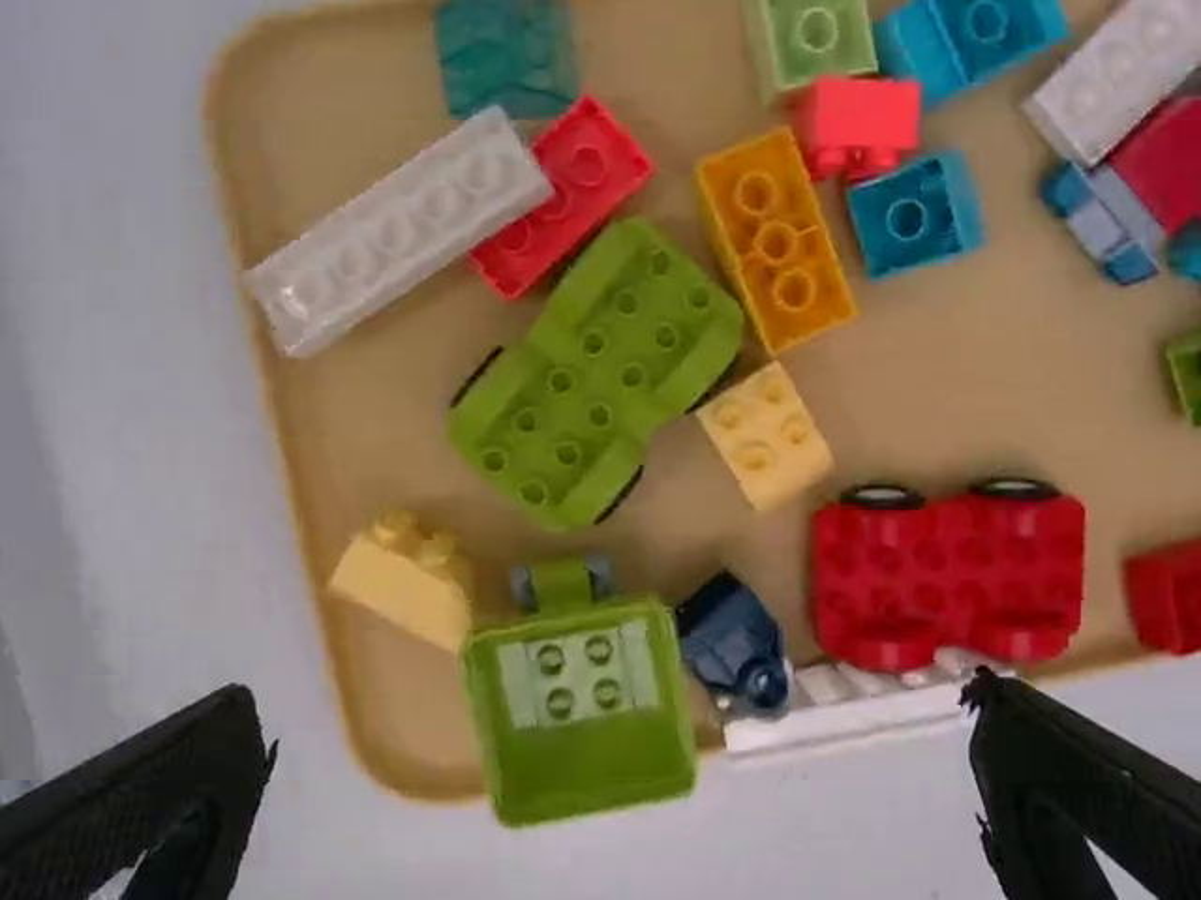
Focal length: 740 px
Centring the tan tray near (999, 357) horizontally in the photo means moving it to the left.
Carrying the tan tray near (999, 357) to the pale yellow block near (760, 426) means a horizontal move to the left in the frame.
